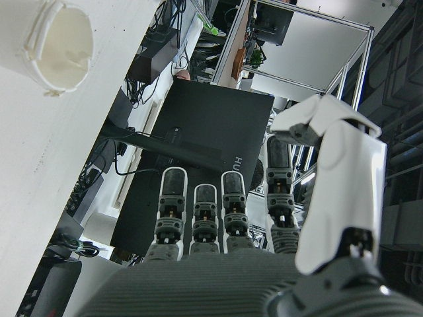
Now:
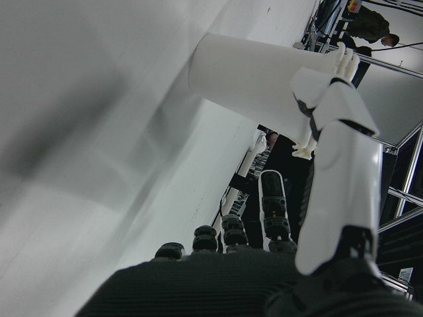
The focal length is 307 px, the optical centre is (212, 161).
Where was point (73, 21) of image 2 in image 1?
out of view
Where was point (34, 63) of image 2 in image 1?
out of view
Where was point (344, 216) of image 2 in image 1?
on the gripper
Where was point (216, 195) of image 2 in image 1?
[75, 148]
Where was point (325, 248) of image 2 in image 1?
on the gripper
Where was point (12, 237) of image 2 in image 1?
out of view
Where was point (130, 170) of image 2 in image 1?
out of view
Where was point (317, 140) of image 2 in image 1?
on the gripper
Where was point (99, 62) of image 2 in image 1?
out of view
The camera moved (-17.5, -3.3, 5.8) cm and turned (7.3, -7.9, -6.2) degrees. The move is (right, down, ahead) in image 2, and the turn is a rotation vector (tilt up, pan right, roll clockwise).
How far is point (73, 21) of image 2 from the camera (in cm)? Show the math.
Same point in image 1: out of view, so can't triangulate
Estimated depth ≈ 13.1 cm
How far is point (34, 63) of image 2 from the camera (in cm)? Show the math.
Same point in image 1: out of view, so can't triangulate
Estimated depth ≈ 12.3 cm
